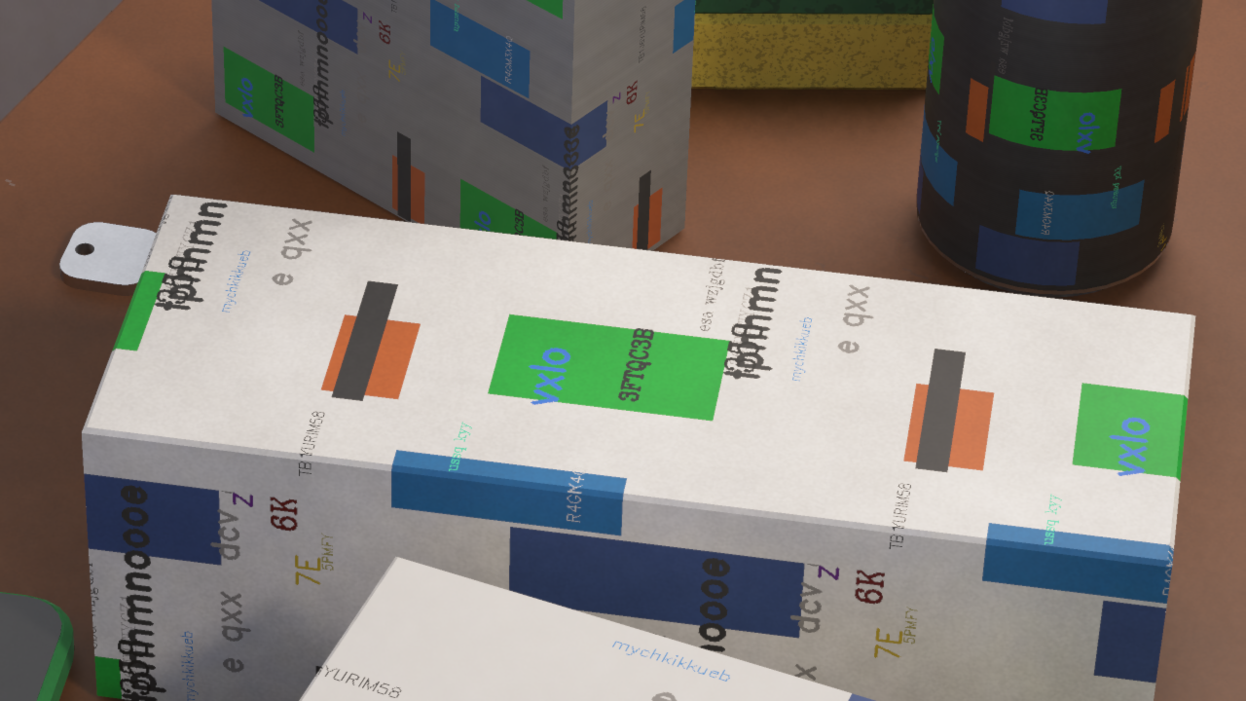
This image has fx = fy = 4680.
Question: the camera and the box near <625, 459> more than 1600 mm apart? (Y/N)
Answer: N

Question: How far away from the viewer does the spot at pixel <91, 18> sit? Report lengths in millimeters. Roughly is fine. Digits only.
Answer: 1756

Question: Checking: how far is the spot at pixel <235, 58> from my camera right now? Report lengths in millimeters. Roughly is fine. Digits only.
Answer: 977

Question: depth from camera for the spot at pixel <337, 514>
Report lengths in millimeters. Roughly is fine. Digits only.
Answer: 817

